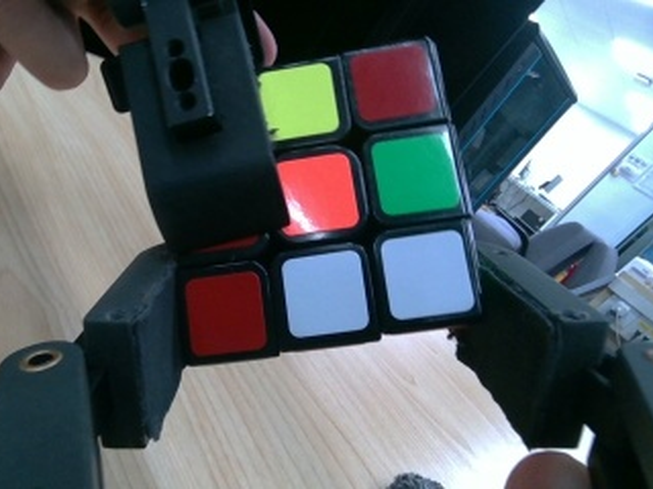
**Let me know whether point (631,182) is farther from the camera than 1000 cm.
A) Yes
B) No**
B

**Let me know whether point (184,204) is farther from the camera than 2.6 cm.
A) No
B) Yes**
B

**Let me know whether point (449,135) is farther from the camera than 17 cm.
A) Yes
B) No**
B

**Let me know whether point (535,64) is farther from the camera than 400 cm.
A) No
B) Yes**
A

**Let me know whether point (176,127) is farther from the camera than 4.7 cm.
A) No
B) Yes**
B

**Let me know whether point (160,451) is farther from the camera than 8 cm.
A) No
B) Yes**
B

